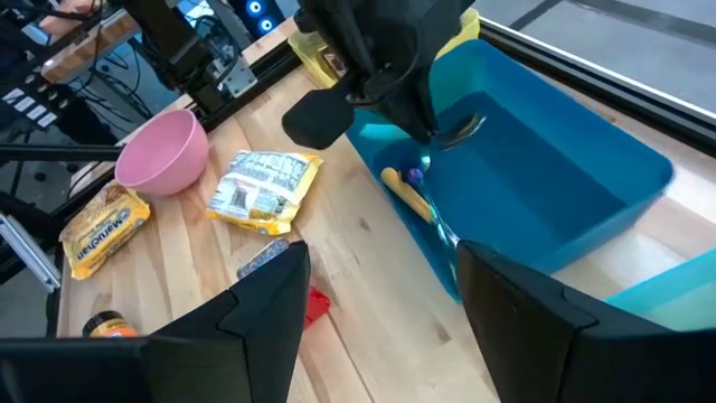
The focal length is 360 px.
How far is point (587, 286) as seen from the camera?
0.969ft

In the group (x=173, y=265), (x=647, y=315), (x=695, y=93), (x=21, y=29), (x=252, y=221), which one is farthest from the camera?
(x=21, y=29)

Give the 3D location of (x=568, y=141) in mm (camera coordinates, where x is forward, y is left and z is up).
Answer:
(354, -207, 57)

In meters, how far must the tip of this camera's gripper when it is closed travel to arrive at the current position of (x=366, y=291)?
0.268

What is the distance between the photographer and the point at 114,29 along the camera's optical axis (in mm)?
1346

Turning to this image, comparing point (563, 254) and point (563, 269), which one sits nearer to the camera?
point (563, 254)

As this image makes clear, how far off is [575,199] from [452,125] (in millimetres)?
159

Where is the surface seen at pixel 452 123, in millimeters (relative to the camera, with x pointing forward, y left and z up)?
(439, -116, 92)

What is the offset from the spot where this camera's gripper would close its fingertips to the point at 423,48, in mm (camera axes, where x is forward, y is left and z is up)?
(112, -30, 110)

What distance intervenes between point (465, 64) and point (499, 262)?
388 millimetres

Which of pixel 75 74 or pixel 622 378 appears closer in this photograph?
pixel 622 378

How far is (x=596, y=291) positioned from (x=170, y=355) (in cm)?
33.5

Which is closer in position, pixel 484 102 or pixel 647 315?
pixel 647 315

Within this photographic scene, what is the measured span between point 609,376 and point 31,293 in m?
0.822

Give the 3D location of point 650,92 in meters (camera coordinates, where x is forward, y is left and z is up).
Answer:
(0.347, -0.282, 0.103)

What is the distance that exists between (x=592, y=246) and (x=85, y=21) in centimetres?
177.5

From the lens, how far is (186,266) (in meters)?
0.485

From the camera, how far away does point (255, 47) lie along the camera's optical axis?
2.458 ft

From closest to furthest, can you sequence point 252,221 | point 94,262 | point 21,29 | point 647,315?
point 647,315
point 252,221
point 94,262
point 21,29

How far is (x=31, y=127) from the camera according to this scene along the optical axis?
148.3 cm

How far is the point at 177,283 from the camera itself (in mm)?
475

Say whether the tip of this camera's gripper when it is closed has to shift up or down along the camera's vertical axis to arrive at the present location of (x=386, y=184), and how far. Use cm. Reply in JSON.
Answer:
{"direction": "up", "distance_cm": 3.6}

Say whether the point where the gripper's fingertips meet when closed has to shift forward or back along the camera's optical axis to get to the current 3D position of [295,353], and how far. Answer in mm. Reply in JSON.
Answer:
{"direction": "back", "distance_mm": 19}

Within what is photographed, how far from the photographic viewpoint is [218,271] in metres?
0.459

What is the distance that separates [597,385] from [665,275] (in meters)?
0.243

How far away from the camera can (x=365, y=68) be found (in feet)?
0.872

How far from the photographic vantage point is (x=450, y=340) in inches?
12.32
